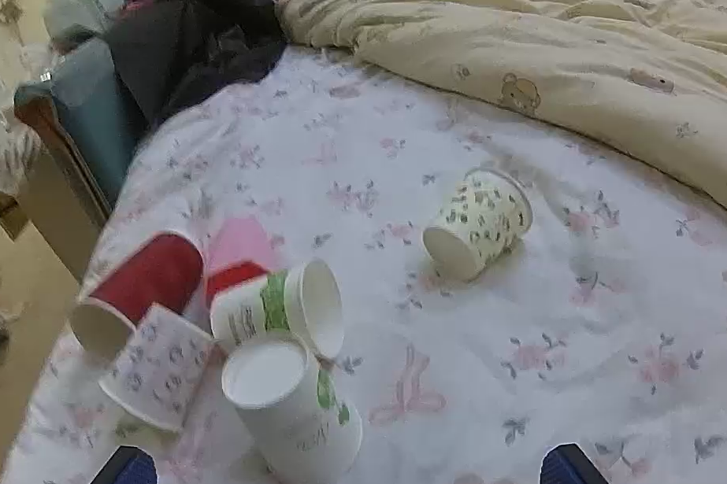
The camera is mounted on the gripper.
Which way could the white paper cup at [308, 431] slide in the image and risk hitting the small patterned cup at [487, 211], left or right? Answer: Right.
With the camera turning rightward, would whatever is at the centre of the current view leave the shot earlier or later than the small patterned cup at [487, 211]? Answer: Earlier.
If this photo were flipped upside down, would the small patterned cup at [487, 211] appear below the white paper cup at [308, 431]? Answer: Yes.
